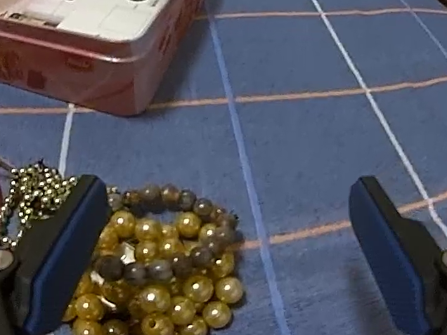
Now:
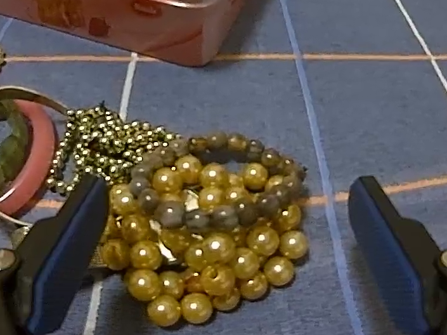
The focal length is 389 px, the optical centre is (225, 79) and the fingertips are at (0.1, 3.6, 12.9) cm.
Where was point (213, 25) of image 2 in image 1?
[144, 76]
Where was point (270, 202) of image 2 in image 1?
[202, 254]
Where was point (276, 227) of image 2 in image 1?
[210, 275]
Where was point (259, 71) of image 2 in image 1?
[192, 117]
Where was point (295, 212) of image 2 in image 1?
[228, 260]
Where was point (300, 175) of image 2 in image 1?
[231, 223]
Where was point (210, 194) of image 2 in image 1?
[145, 247]
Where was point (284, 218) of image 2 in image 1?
[218, 266]
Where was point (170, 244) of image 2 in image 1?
[110, 297]
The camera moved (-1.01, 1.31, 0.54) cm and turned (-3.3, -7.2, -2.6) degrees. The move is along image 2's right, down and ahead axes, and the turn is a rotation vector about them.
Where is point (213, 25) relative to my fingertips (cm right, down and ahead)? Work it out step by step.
Same point in image 1: (144, 76)
Lens distortion: small
Without the rotation = (144, 76) rotated by (3.3, 7.2, 2.6) degrees = (195, 51)
Disparity in y = 51 - 25 = 26 px
Pixels from centre = 51 - 79 = -28 px
Depth = (focal length * move down - pixels from centre * move ahead) / disparity = (389 * 1.31 - (-28) * 0.54) / 26 = (509.59 - (-15.12)) / 26 = 524.71 / 26 = 20.2 cm
Right of the camera = (x - centre x) * depth / focal length = (213 - 225) * 20.2 / 389 = -0.6 cm
Down from the camera = (y - centre y) * depth / focal length = (25 - 79) * 20.2 / 389 = -2.8 cm
From the fingertips = (right, down, depth) - fingertips = (-0.6, -2.8, 20.2) - (0.1, 3.6, 12.9) = (-0.7, -6.4, 7.3) cm
Between the fingers? no
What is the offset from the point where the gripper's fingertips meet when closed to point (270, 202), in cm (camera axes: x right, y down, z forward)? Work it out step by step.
Same point in image 1: (202, 254)
Lens distortion: too large to triangulate
Depth ~ 13.0 cm
Right of the camera = (x - centre x) * depth / focal length = (270 - 225) * 13.0 / 389 = 1.5 cm
Down from the camera = (y - centre y) * depth / focal length = (202 - 79) * 13.0 / 389 = 4.1 cm
From the fingertips = (right, down, depth) - fingertips = (1.5, 4.1, 13.0) - (0.1, 3.6, 12.9) = (1.4, 0.5, 0.1) cm
Between the fingers? yes
